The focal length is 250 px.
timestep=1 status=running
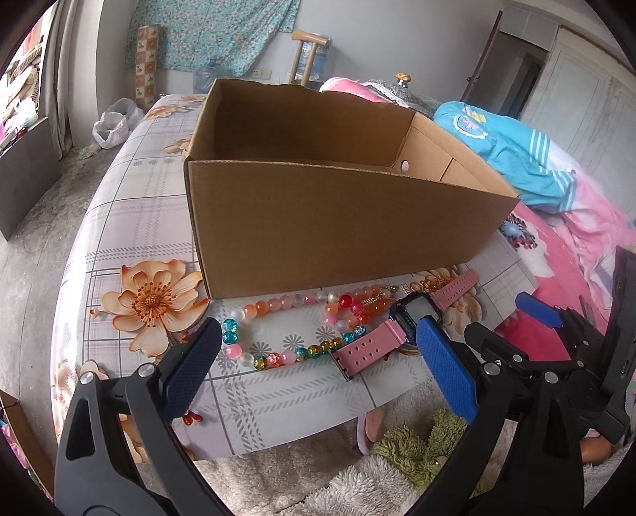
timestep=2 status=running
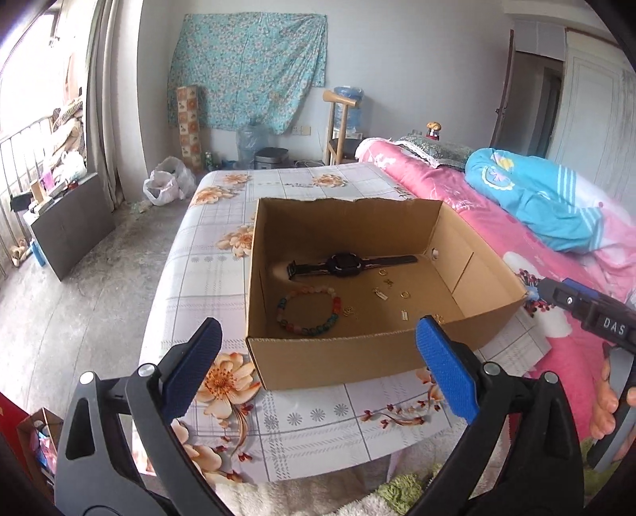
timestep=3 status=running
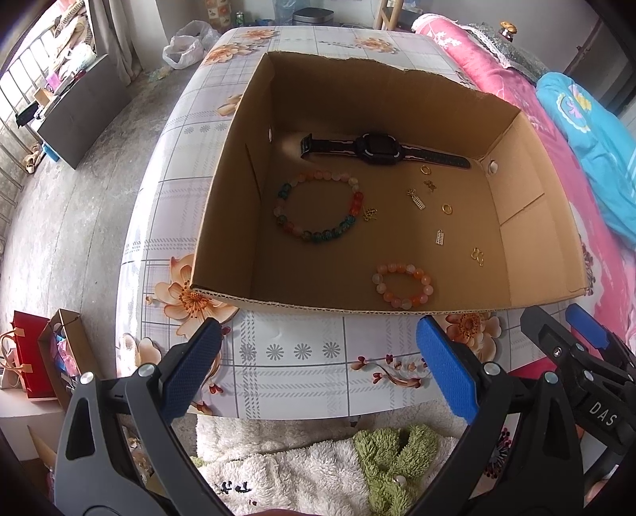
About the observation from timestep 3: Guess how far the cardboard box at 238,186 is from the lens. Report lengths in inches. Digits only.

6.2

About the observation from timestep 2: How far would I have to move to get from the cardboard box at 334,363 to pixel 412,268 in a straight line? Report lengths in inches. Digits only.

10.4

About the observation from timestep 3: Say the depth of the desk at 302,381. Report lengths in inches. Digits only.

7.5

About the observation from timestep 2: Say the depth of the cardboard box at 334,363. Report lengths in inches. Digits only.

7.8

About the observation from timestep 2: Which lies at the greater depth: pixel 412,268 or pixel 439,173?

pixel 439,173

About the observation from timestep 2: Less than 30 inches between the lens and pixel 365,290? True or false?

True

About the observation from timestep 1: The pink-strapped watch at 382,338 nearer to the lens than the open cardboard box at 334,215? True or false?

False

